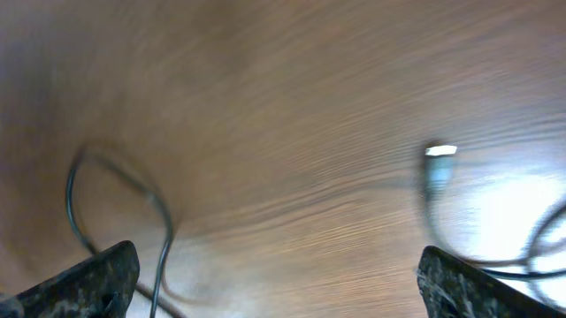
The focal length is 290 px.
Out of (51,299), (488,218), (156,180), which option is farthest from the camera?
(156,180)

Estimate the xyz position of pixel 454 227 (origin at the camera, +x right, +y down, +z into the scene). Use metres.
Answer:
(0.143, 0.058, 0.235)

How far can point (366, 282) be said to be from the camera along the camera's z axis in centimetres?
26.8

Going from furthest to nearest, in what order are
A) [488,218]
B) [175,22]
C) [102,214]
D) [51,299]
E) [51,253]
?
[51,253] > [102,214] > [175,22] > [488,218] > [51,299]

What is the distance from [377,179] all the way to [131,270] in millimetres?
199

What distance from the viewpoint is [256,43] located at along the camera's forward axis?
238mm

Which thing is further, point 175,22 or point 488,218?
point 175,22

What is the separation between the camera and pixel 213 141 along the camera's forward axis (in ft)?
0.891

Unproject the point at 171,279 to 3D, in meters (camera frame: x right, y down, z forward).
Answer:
(-0.127, 0.142, 0.333)

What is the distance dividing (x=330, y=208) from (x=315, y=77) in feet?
0.376

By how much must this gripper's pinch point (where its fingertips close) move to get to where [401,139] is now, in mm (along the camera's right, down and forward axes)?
(97, -50, 133)

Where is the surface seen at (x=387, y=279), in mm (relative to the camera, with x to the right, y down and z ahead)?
(99, 112, 262)

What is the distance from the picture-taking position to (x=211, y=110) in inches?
10.38

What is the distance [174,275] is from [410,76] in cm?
31.7

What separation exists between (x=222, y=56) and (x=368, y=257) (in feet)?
0.729

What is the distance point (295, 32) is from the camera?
228mm

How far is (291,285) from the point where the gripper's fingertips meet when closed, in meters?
0.219

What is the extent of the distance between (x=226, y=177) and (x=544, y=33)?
0.264m

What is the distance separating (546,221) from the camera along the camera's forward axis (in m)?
0.216

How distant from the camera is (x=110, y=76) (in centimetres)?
28.2

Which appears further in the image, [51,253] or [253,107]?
[51,253]

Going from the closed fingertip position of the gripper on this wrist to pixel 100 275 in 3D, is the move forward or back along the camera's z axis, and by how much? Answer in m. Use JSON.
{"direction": "back", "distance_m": 0.020}

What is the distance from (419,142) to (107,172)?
315 mm

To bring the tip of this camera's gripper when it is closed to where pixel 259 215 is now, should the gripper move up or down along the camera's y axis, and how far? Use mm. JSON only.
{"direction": "down", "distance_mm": 21}

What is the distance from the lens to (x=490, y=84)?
0.666ft

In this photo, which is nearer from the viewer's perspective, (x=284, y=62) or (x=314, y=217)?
(x=284, y=62)

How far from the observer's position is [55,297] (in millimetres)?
62
